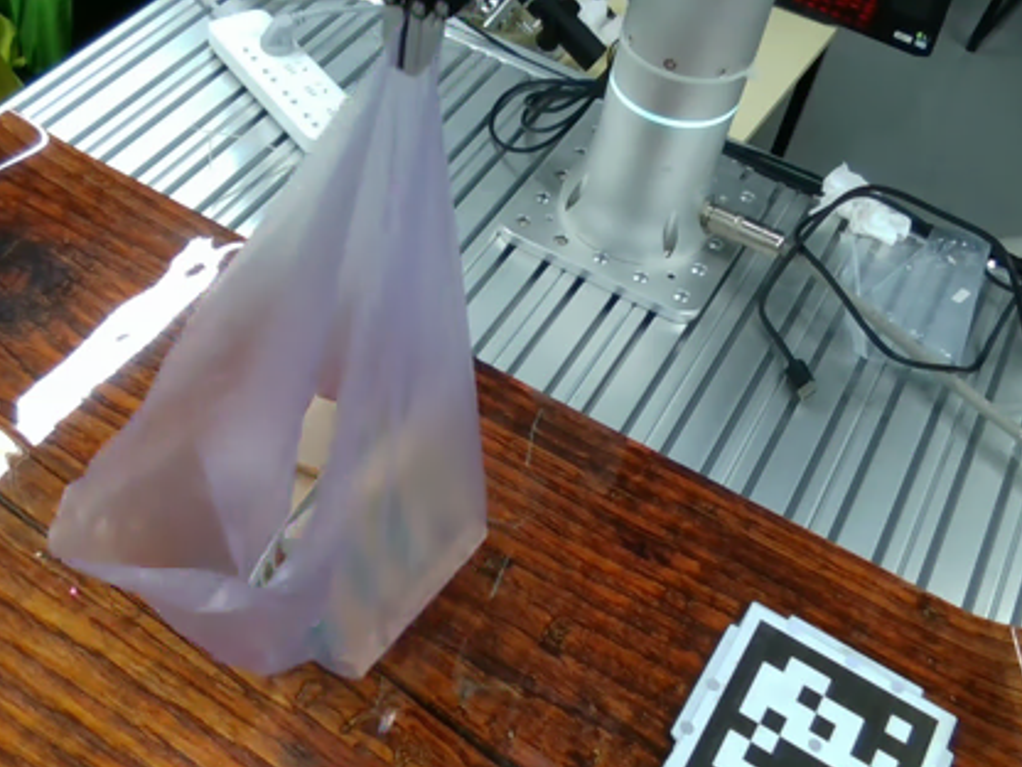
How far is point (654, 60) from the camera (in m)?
0.98
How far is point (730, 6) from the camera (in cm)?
92.4
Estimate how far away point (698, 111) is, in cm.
100.4
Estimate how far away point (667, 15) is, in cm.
94.7
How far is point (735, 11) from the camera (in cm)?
92.7
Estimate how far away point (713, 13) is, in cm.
92.9
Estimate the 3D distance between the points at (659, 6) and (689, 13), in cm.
2.9
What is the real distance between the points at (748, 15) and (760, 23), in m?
0.02
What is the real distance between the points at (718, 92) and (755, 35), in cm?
5.6
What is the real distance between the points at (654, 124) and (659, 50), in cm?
7.1
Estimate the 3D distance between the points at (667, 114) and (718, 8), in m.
0.11
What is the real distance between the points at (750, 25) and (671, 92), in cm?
8.5
